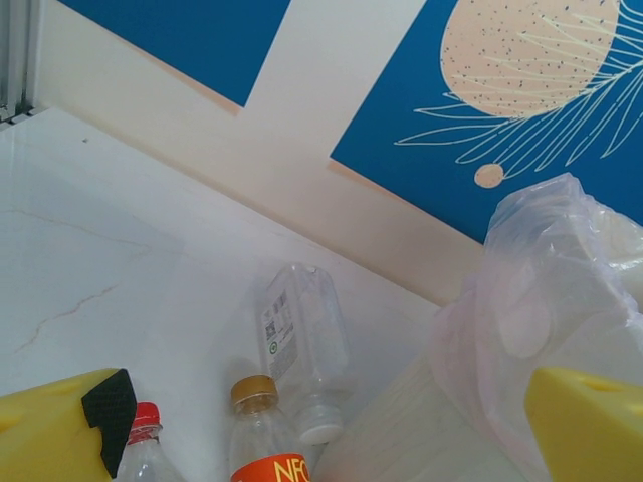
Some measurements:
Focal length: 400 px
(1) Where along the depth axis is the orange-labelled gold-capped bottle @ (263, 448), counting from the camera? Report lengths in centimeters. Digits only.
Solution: 29.6
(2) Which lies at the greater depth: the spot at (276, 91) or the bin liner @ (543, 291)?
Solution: spot at (276, 91)
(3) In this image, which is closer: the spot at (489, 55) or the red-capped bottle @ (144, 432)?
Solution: red-capped bottle @ (144, 432)
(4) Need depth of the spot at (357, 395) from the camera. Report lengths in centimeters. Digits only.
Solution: 43.4
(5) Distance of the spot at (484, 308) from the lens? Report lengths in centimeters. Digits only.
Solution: 20.9
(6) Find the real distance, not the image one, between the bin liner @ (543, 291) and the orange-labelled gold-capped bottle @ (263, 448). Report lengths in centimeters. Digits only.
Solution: 22.9
